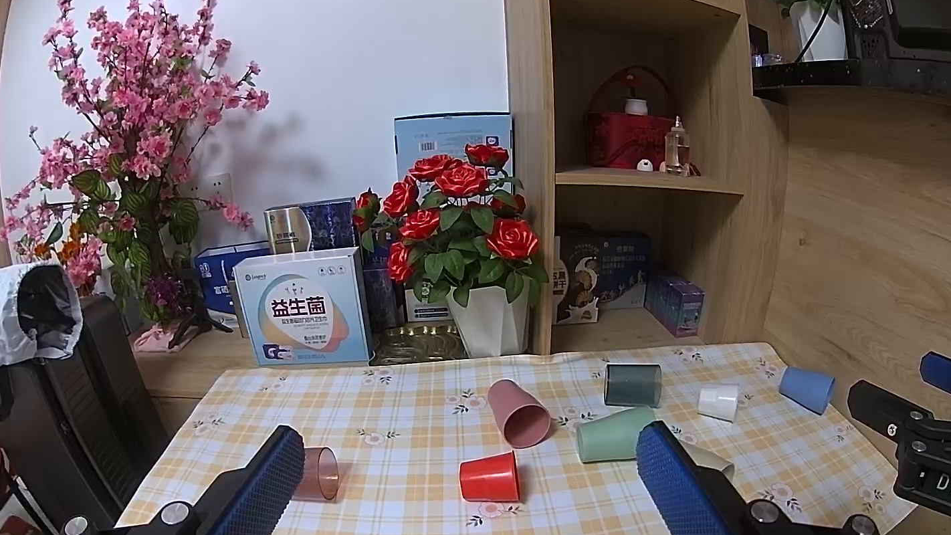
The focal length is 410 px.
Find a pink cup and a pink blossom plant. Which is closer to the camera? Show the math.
Pink cup: at (524, 423), depth ~ 59.6 cm
Pink blossom plant: at (164, 88), depth ~ 68.4 cm
Comparison: 59.6 < 68.4
Closer: pink cup
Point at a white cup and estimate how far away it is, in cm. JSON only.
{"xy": [717, 402], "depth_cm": 55.5}
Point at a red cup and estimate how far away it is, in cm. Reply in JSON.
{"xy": [491, 477], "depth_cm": 44.8}
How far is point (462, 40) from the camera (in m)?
0.86
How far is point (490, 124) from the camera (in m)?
0.88
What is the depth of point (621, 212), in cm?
101.8
